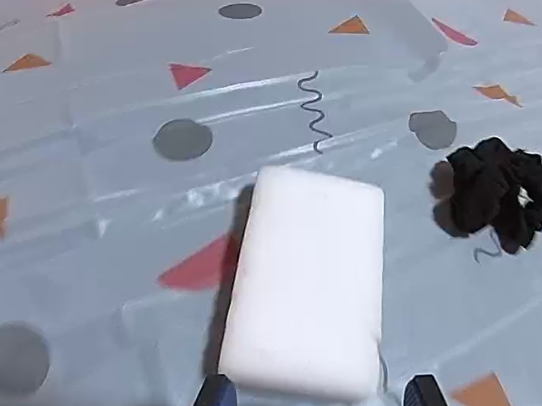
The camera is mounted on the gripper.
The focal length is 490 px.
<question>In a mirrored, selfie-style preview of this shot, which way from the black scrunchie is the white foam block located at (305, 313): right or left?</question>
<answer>right</answer>
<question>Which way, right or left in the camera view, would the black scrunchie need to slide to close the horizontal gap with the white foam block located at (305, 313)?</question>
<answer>left</answer>
